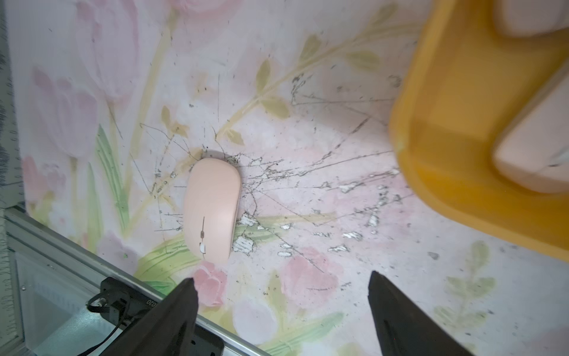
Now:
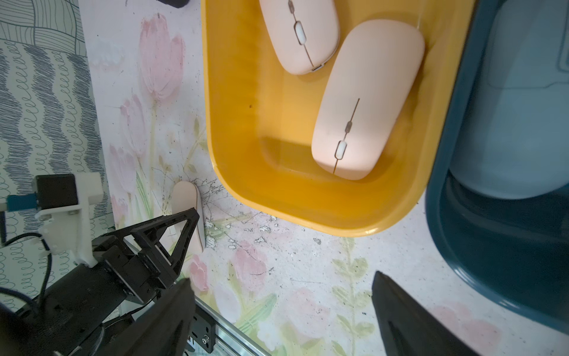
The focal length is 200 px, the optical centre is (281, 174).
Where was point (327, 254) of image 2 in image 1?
[442, 271]
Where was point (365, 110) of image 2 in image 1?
out of view
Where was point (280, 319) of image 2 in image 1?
[341, 340]
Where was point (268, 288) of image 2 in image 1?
[333, 305]
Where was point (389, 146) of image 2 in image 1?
out of view
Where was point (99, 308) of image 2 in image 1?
moved
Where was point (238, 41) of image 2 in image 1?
out of view
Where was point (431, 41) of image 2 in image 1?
out of view
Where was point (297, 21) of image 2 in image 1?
out of view
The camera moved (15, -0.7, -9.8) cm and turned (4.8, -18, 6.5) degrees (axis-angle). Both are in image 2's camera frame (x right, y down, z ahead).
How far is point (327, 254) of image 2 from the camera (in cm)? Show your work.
Match in image 1: (442, 271)
Lens distortion: small, but non-square pixels can throw off triangulation
Depth by eye ~ 21.5 cm
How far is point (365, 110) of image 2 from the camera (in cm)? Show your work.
Match in image 1: out of view, so can't triangulate
Depth by eye ~ 14.7 cm
